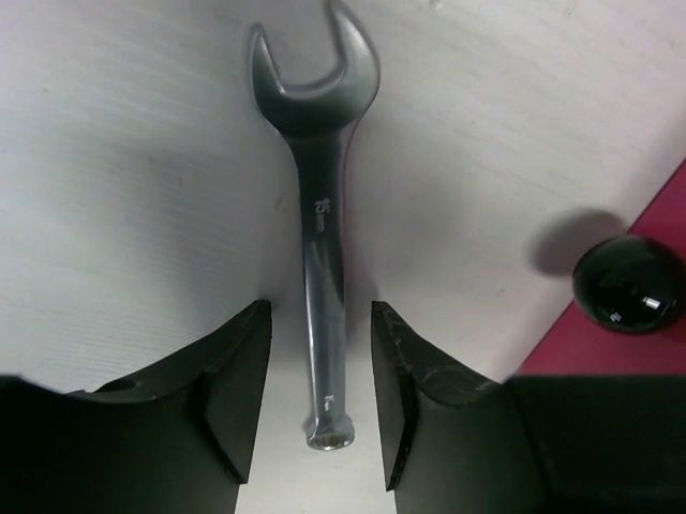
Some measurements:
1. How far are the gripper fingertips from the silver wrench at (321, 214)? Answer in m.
0.041 m.
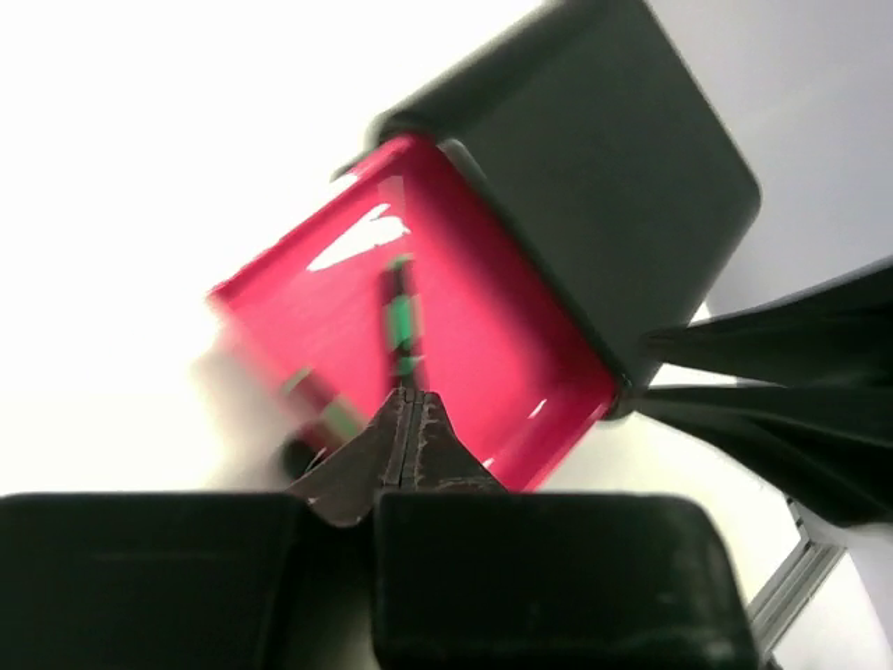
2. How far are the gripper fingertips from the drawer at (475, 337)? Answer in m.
0.150 m.
